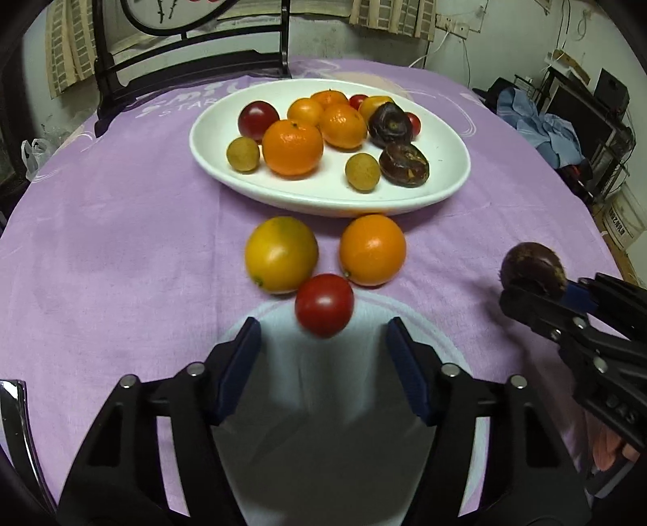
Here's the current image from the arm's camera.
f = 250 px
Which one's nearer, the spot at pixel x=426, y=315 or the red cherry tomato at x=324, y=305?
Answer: The red cherry tomato at x=324, y=305
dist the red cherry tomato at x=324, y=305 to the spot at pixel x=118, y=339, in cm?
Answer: 12.6 cm
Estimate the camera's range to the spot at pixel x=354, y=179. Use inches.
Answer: 6.5 in
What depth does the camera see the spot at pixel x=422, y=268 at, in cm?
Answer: 15.2 cm
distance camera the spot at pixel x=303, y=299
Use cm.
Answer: 11.4 cm
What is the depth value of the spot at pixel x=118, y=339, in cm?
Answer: 10.5 cm
